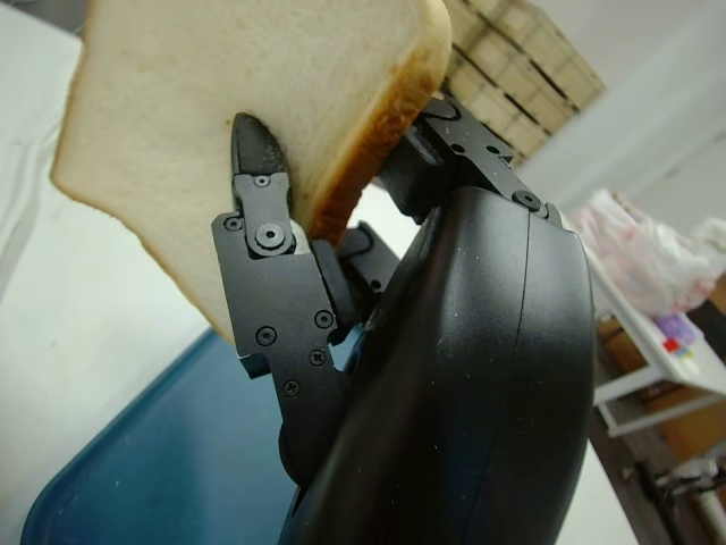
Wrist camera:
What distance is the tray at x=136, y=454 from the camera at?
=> ~0.18 metres
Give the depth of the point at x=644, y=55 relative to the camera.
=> ~2.74 metres
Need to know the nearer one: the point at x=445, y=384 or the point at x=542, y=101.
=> the point at x=445, y=384
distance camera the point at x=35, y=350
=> ~0.19 metres
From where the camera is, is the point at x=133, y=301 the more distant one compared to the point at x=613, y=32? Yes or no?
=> no
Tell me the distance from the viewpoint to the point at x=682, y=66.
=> ~2.74 metres
